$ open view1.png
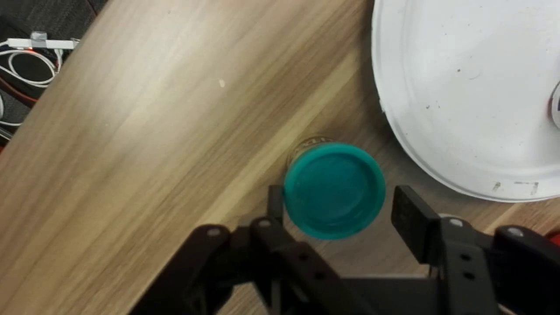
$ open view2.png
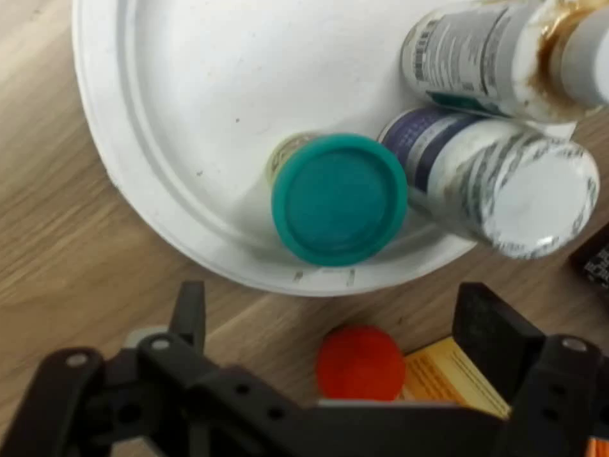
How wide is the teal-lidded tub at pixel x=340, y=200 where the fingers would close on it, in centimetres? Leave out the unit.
5.1
